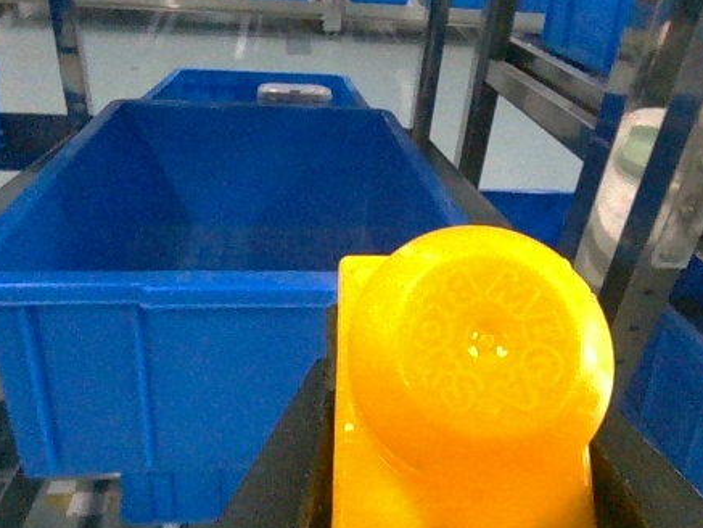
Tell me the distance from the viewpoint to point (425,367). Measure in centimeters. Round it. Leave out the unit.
7
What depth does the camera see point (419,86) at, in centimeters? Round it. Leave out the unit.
123
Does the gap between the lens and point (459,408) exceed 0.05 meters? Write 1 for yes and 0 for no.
1
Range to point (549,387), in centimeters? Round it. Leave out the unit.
7
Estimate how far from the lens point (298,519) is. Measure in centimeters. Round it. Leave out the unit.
7
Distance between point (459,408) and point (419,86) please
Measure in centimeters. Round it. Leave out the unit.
123
